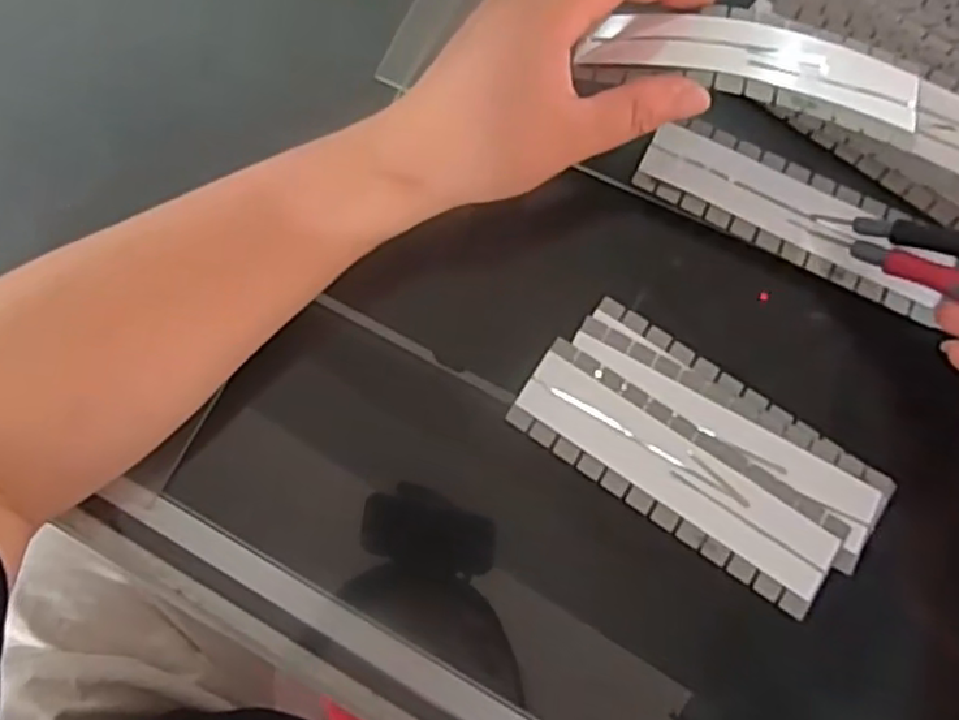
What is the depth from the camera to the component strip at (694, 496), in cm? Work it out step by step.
Edge pixels: (531, 376), (822, 586)
Actual size parallel to the image plane ≈ 13.6 cm
Size in the image = √((822 - 531)² + (586 - 376)²) = 359 px
Focal length ≈ 860 px
Distance from the camera = focal length × actual size / size in the image = 860 × 13.6 / 359 = 32.6 cm
